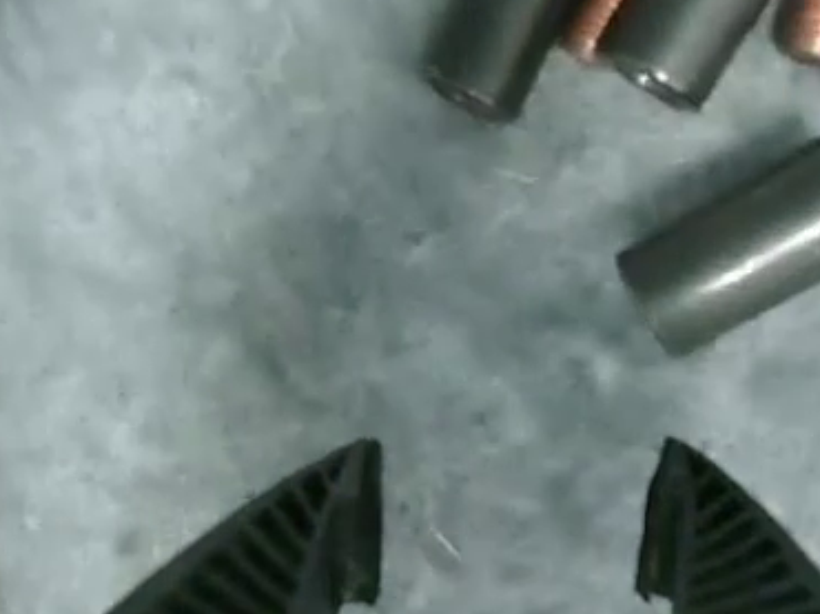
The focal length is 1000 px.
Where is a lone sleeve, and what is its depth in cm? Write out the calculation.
Position in the image: (754, 244)
Edges: (723, 190), (785, 300)
Apparent span = √((785 − 723)² + (300 − 190)²) = 126 px
Physical span ≈ 1.8 cm
Depth = focal length × physical span / apparent span = 1000 × 1.8 / 126 = 14.3 cm
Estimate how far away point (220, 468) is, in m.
0.17
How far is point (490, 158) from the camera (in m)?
0.16
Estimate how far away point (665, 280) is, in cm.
13.9
